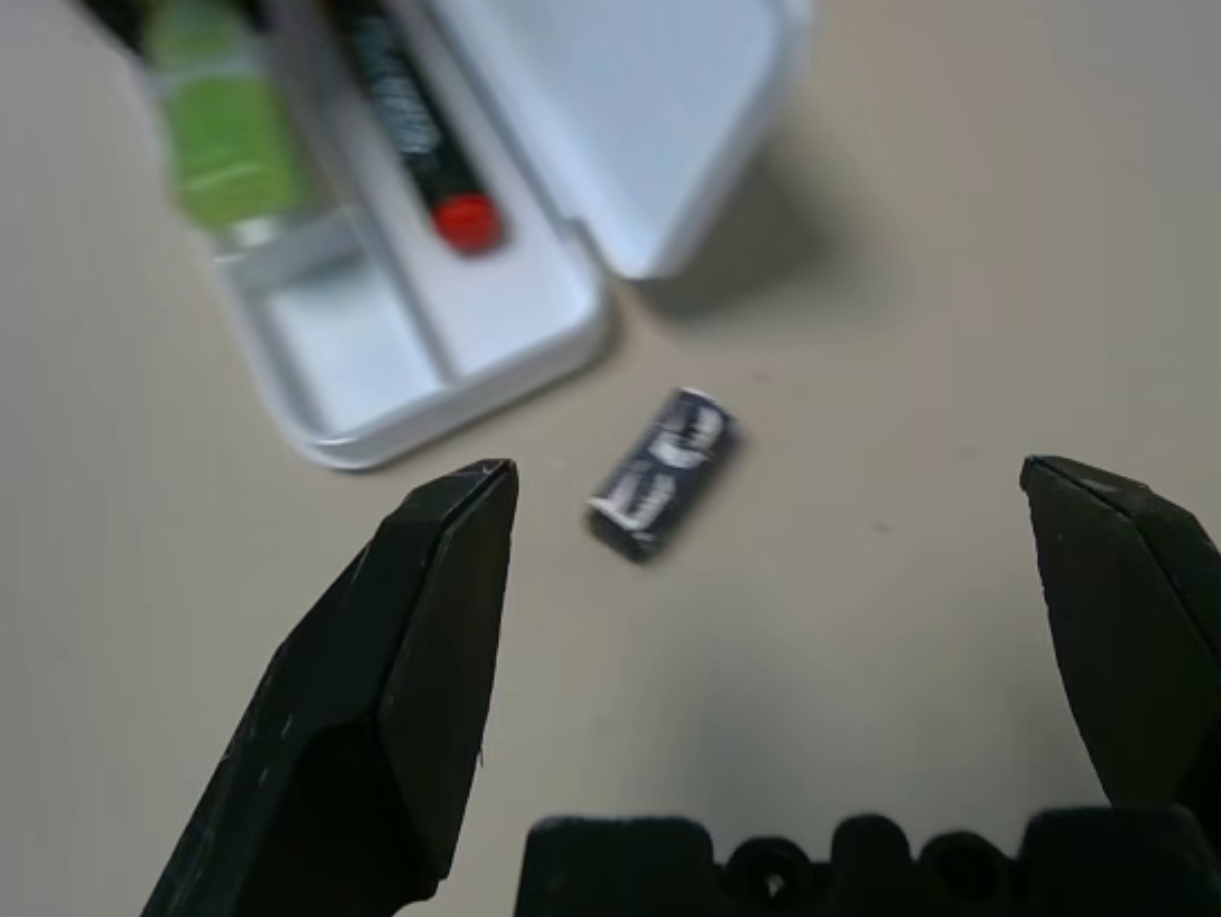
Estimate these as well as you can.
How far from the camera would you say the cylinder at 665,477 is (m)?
0.213
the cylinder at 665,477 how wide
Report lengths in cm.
2.0
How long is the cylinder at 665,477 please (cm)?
4.3
